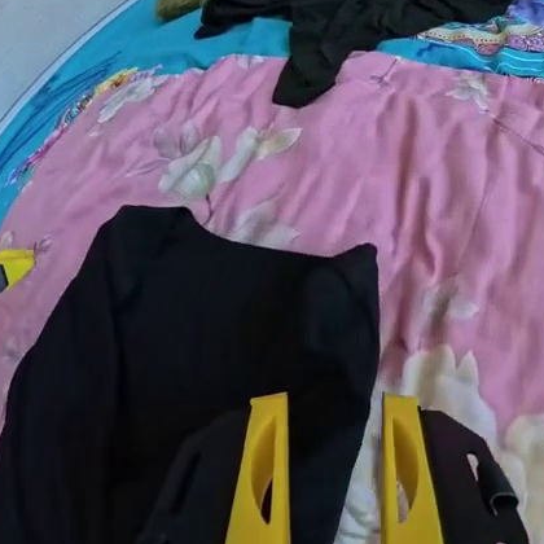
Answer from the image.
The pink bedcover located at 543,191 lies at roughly 250mm from the camera.
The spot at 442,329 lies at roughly 232mm from the camera.
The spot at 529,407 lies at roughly 183mm from the camera.
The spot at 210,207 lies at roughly 384mm from the camera.
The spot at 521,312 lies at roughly 214mm from the camera.
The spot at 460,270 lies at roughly 246mm from the camera.
